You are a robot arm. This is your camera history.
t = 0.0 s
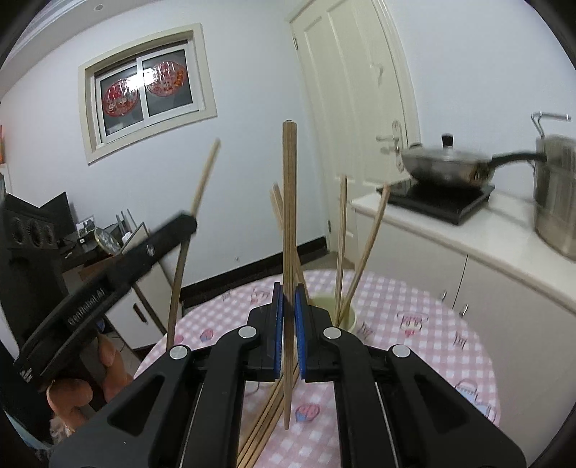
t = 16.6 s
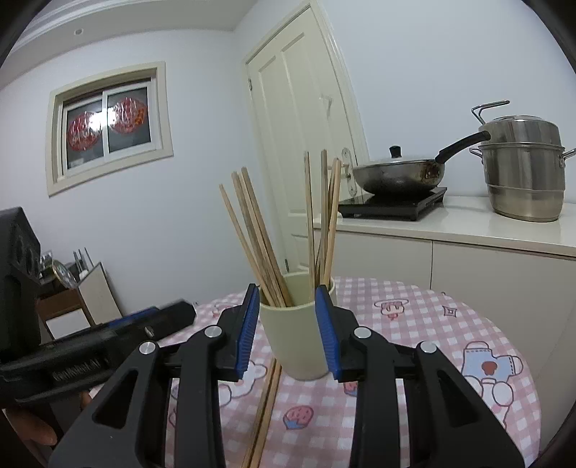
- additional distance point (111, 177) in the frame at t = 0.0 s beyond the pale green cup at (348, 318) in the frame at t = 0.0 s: 93.8 centimetres
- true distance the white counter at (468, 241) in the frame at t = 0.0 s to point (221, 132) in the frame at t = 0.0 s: 150.0 centimetres
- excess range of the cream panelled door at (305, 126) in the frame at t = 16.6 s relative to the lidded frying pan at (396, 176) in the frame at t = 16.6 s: 67.8 centimetres
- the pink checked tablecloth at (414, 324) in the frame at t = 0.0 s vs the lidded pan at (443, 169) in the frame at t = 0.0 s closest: the pink checked tablecloth
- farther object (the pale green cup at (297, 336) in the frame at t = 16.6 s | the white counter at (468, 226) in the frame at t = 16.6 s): the white counter
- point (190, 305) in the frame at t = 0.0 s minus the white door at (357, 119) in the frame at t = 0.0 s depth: 47.2 centimetres
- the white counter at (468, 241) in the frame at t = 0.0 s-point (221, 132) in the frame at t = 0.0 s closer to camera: the white counter at (468, 241) in the frame at t = 0.0 s
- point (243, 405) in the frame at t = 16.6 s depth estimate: 18.0 centimetres
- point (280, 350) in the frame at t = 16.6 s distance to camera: 19.3 centimetres
